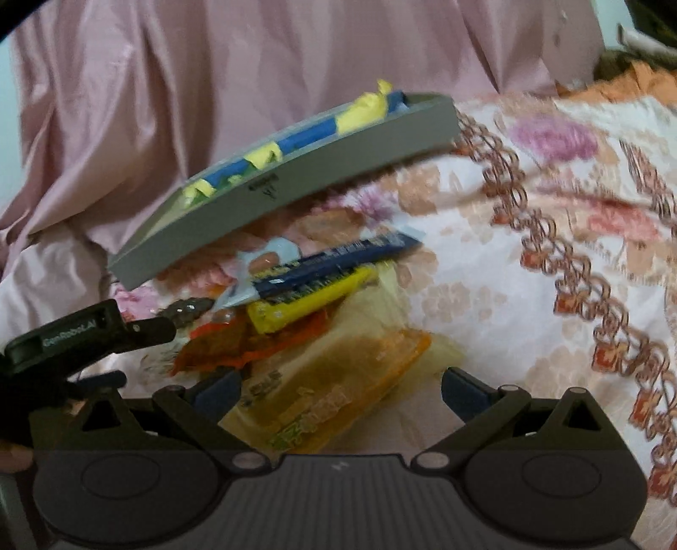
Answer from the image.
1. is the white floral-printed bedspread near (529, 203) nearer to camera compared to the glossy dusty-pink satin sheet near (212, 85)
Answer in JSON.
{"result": true}
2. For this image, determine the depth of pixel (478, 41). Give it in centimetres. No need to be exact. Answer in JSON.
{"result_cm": 42}
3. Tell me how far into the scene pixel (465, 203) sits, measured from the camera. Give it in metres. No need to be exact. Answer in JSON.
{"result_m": 0.25}
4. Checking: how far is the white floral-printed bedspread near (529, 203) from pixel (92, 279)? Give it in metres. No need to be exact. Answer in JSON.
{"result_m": 0.57}
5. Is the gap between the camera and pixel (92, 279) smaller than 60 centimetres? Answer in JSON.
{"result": true}
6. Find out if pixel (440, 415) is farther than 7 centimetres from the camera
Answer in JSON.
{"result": true}
